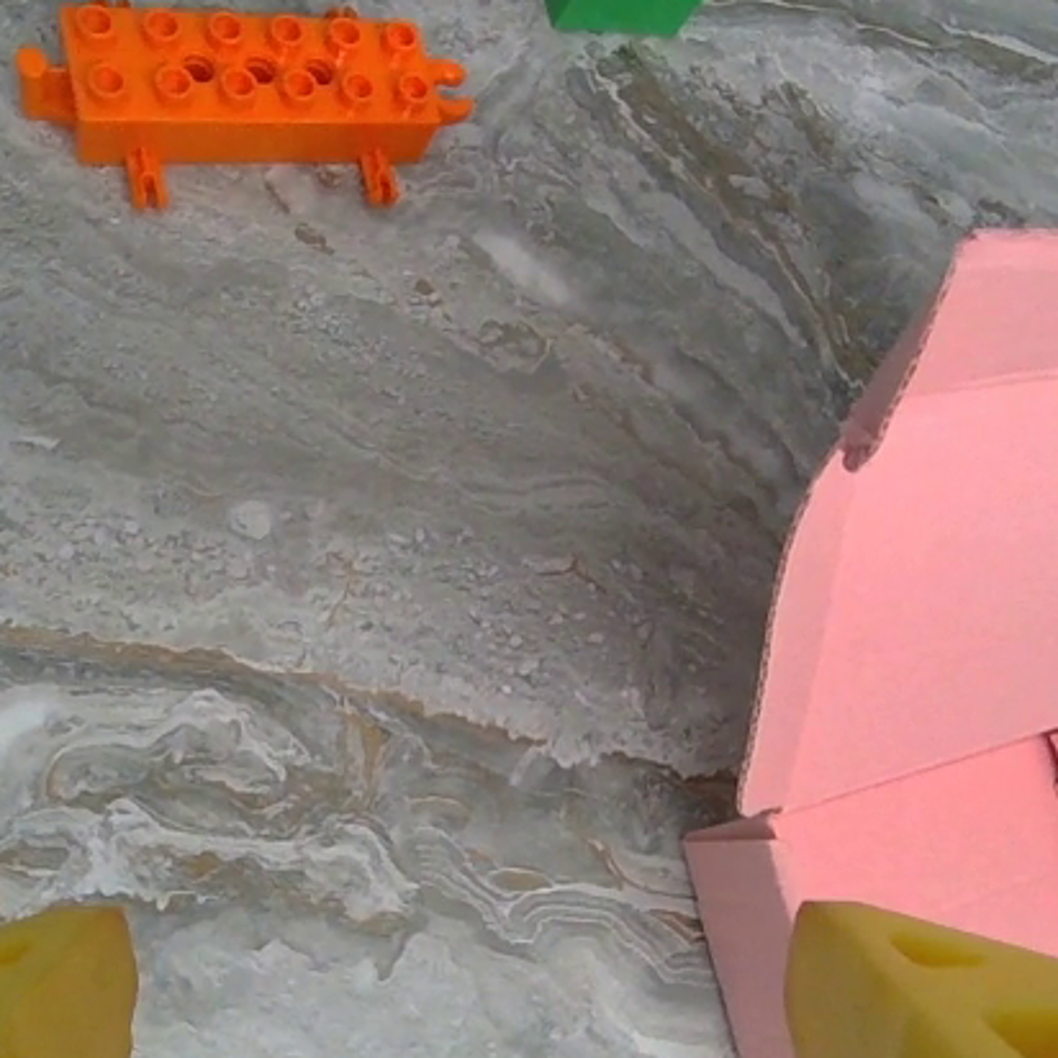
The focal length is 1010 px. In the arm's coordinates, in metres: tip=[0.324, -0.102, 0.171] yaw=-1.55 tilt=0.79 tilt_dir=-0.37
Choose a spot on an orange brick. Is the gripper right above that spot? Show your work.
Orange brick: at (155, 88)
Where the gripper would land: (220, 901)
Offset right in the picture ~ -0.031 m
Offset up in the picture ~ 0.193 m
Picture right, in the arm's axes = (cos(yaw), sin(yaw)) = (cos(-1.55), sin(-1.55)) = (0.021, -1.000)
Picture up, in the arm's axes = (-sin(yaw), cos(yaw)) = (1.000, 0.021)
Move = offset right * picture right + offset up * picture up = -0.031 * (0.021, -1.000) + 0.193 * (1.000, 0.021) = (0.192, 0.035) m
Goal = tip + move = (0.324, -0.102) + (0.192, 0.035) = (0.516, -0.067) m
Distance to move = sqrt(0.192**2 + 0.035**2) = 0.195 m
Lined up (within 0.02 m)? 0.195 >= 0.02, so no
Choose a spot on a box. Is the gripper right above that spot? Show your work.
Box: at (1023, 545)
Where the gripper would land: (220, 901)
Offset right in the picture ~ 0.174 m
Offset up in the picture ~ 0.081 m
Picture right, in the arm's axes = (cos(yaw), sin(yaw)) = (cos(-1.55), sin(-1.55)) = (0.021, -1.000)
Picture up, in the arm's axes = (-sin(yaw), cos(yaw)) = (1.000, 0.021)
Move = offset right * picture right + offset up * picture up = 0.174 * (0.021, -1.000) + 0.081 * (1.000, 0.021) = (0.085, -0.172) m
Goal = tip + move = (0.324, -0.102) + (0.085, -0.172) = (0.409, -0.274) m
Distance to move = sqrt(0.085**2 + (-0.172)**2) = 0.192 m
Lined up (within 0.02 m)? 0.192 >= 0.02, so no
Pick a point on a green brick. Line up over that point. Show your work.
Green brick: at (656, 11)
Where the gripper would land: (220, 901)
Offset right in the picture ~ 0.121 m
Offset up in the picture ~ 0.275 m
Picture right, in the arm's axes = (cos(yaw), sin(yaw)) = (cos(-1.55), sin(-1.55)) = (0.021, -1.000)
Picture up, in the arm's axes = (-sin(yaw), cos(yaw)) = (1.000, 0.021)
Move = offset right * picture right + offset up * picture up = 0.121 * (0.021, -1.000) + 0.275 * (1.000, 0.021) = (0.278, -0.115) m
Goal = tip + move = (0.324, -0.102) + (0.278, -0.115) = (0.602, -0.217) m
Distance to move = sqrt(0.278**2 + (-0.115)**2) = 0.301 m
Already lined up (within 0.02 m)? 0.301 >= 0.02, so no
